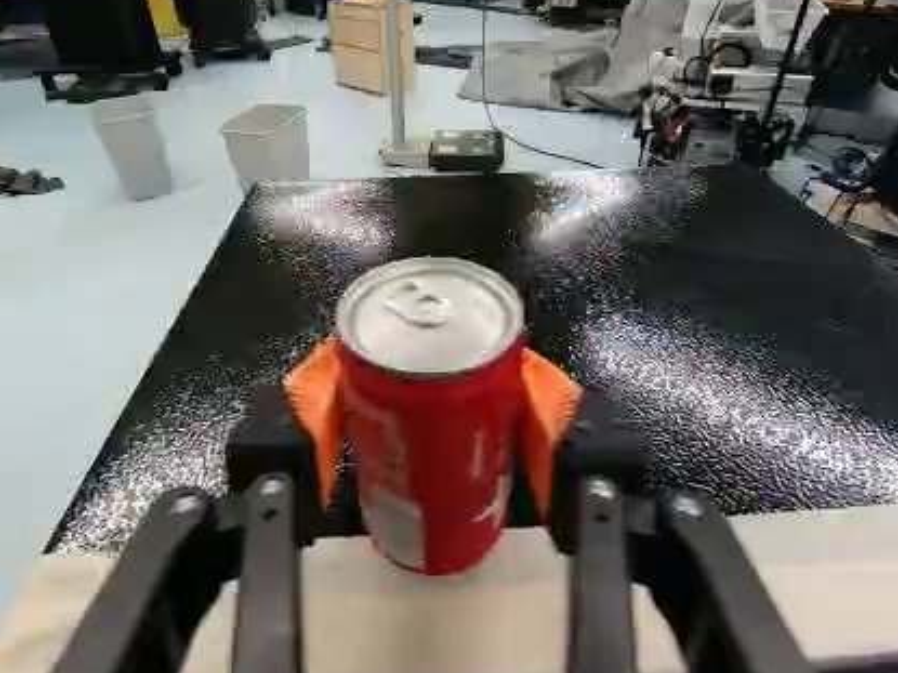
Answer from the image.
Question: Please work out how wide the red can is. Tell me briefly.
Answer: 5.3 cm wide.

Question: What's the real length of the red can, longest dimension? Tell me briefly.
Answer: Somewhere around 11.1 cm.

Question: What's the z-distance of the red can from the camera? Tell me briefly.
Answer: About 15.3 cm.

